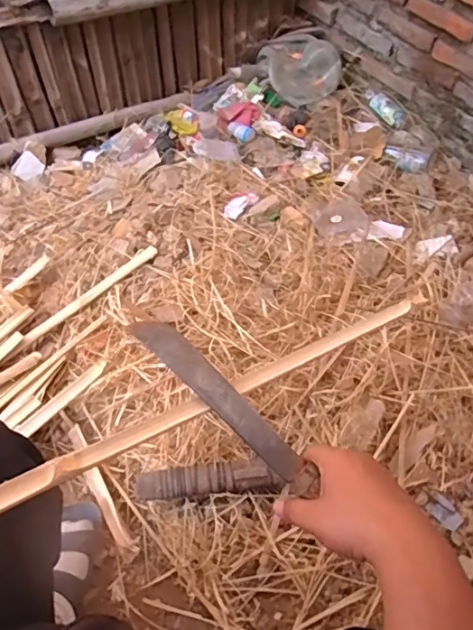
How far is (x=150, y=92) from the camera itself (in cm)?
143.4

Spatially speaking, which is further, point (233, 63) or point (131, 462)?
point (233, 63)

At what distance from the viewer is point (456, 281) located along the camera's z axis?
1.02 meters

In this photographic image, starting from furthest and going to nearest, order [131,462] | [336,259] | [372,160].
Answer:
[372,160], [336,259], [131,462]

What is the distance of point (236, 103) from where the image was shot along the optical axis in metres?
1.45

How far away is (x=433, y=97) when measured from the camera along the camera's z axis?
1321mm

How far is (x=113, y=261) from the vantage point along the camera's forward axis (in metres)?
1.11

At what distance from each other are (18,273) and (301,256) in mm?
607

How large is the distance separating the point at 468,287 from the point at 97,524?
0.81m

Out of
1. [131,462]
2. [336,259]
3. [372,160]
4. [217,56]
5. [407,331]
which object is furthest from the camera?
[217,56]

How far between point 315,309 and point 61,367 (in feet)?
1.60

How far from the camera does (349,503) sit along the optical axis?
0.40 metres

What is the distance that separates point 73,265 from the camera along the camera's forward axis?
109.6 cm

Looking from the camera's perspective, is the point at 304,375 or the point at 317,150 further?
the point at 317,150

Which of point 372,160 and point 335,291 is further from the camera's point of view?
point 372,160

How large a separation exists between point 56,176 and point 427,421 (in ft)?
3.36

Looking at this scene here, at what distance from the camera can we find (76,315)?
1.01 meters

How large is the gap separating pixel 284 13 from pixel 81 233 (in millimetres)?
968

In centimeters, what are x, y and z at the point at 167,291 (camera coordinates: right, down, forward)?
(-14.3, -4.9, 104.5)

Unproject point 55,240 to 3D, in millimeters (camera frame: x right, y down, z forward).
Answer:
(-407, -167, 1136)

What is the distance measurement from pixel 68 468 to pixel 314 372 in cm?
56.4

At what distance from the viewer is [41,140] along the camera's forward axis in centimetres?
129.3

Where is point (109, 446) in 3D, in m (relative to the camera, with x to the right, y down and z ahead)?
(-0.110, 0.114, 0.438)
